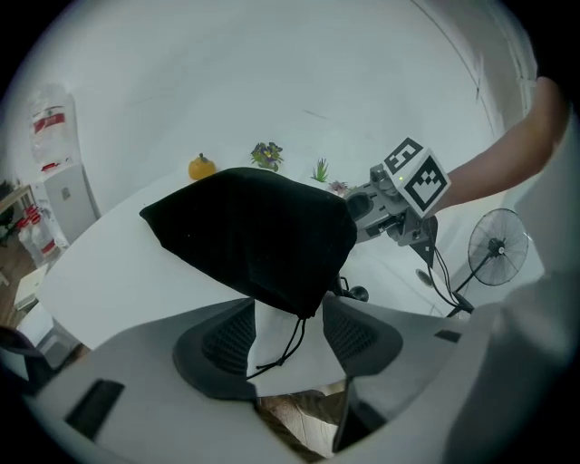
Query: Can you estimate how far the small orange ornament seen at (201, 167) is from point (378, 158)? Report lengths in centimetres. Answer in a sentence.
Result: Measured in 3D, the distance from point (378, 158) to the small orange ornament seen at (201, 167) is 75 centimetres.
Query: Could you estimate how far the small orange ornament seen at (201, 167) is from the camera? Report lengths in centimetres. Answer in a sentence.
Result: From the viewpoint of this photo, the small orange ornament seen at (201, 167) is 40 centimetres away.
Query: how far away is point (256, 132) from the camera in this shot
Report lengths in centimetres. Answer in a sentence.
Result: From the look of it, point (256, 132) is 44 centimetres from the camera.
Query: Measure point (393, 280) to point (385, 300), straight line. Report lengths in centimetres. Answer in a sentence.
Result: Measured point to point, point (393, 280) and point (385, 300) are 8 centimetres apart.
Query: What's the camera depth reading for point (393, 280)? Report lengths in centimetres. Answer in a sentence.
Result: In this image, the depth of point (393, 280) is roughly 24 centimetres.
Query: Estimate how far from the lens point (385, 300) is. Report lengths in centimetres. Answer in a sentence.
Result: Point (385, 300) appears at a camera distance of 20 centimetres.
